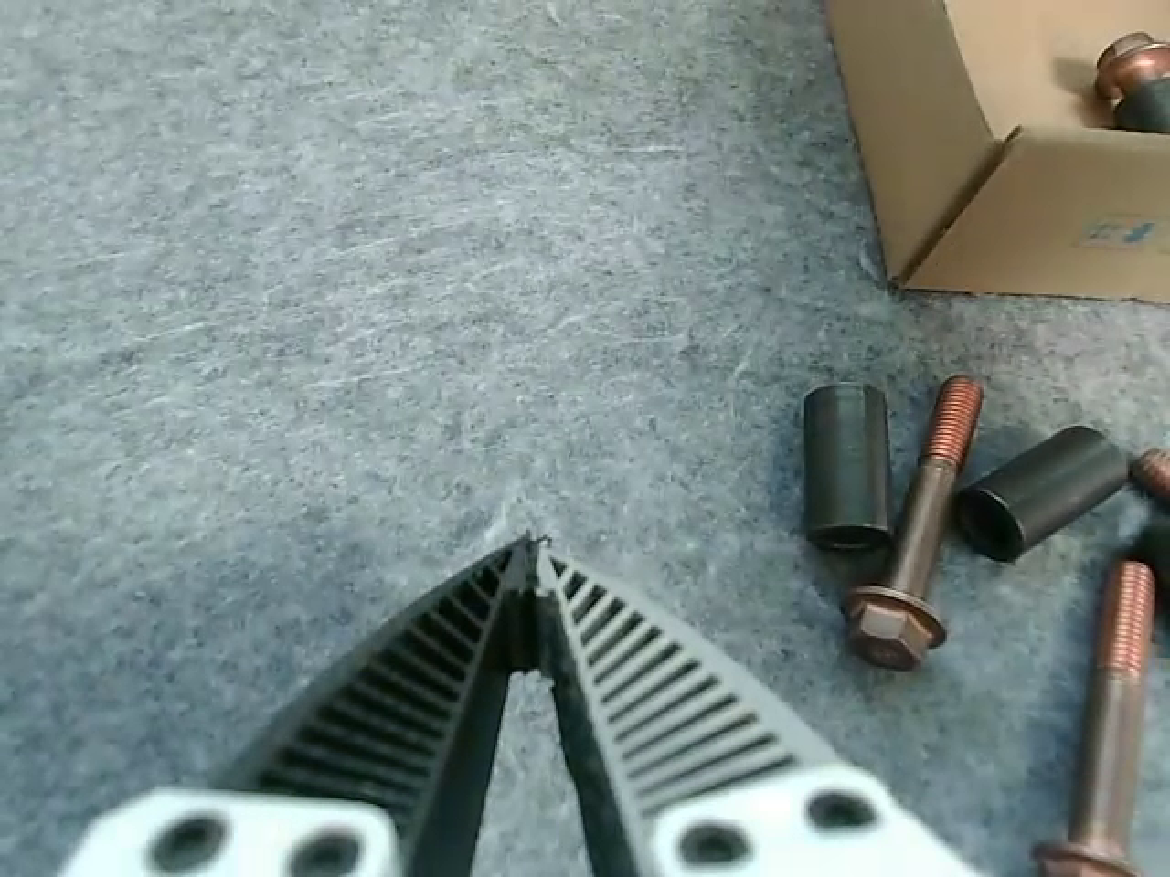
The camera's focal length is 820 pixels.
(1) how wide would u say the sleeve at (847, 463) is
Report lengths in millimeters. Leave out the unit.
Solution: 17
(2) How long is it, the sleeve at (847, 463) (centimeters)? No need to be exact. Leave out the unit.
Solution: 4
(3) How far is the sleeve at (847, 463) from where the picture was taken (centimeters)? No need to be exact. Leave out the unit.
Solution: 17
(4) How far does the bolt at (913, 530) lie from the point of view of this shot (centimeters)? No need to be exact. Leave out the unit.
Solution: 17
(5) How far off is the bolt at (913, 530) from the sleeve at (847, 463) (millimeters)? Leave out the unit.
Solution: 20
